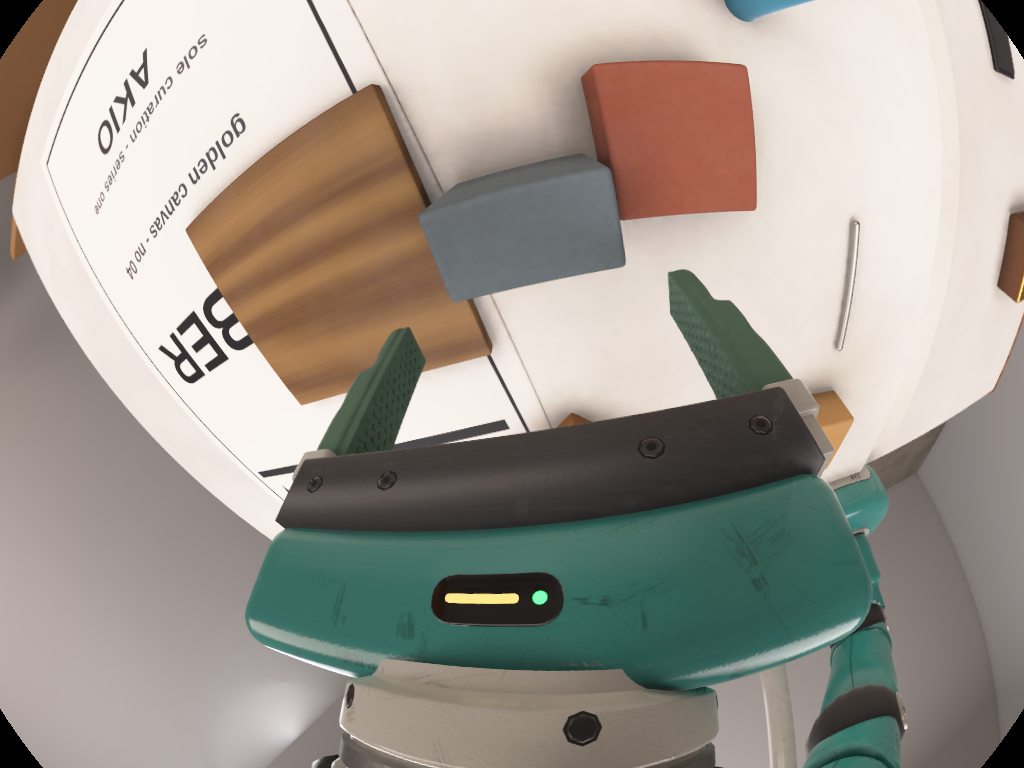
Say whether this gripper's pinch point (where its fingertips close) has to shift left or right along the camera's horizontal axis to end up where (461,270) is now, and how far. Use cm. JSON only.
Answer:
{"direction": "left", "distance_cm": 3.5}

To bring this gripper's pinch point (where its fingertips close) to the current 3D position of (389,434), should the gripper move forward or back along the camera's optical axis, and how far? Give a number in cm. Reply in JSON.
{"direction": "back", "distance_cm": 2.4}

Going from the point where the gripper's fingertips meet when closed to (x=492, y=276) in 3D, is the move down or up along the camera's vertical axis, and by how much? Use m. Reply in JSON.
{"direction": "up", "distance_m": 0.023}

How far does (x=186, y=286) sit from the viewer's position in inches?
10.41

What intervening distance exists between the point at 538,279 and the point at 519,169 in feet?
0.263

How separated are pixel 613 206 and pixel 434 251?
0.084 meters

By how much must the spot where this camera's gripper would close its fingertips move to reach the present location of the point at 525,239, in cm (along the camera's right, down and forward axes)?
(-0.5, -3.7, 0.5)

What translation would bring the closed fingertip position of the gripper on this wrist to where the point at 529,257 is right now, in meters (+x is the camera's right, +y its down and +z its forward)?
(-0.003, -0.030, 0.010)

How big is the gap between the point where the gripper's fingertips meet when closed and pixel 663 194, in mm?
107

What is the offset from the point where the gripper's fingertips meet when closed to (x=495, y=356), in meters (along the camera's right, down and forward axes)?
(-0.025, 0.005, 0.158)

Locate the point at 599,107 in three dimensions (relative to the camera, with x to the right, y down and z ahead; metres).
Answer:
(0.045, -0.141, 0.145)

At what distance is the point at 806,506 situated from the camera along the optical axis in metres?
0.039

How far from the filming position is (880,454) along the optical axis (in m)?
0.421

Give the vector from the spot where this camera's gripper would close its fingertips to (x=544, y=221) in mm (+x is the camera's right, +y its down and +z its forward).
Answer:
(3, -43, -1)

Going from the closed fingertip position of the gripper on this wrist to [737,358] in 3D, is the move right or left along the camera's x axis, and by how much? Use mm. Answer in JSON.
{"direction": "right", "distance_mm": 50}

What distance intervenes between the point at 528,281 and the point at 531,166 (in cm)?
8.2

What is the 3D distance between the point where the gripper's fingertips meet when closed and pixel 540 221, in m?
0.043

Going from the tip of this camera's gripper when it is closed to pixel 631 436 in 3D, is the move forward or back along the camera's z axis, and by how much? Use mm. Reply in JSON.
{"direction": "back", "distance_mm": 89}

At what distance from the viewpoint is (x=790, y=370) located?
0.971ft

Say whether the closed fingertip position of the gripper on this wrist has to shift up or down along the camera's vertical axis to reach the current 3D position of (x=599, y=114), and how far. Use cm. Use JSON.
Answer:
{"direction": "up", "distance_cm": 11.3}
